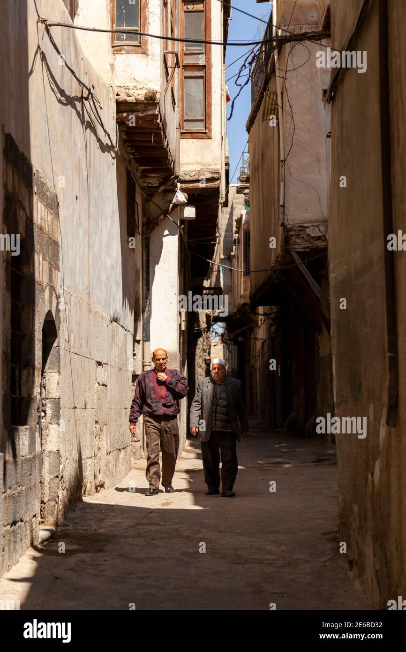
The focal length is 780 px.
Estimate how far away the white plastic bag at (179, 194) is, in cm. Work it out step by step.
Opposite edges: (179, 183), (173, 204)
Physical size ≈ 38.8 cm
Size in pixels = √((179 - 173)² + (204 - 183)²) = 22 px
Distance from the camera = focal length · physical size / size in pixels = 780 · 38.8 / 22 = 1375.6 cm
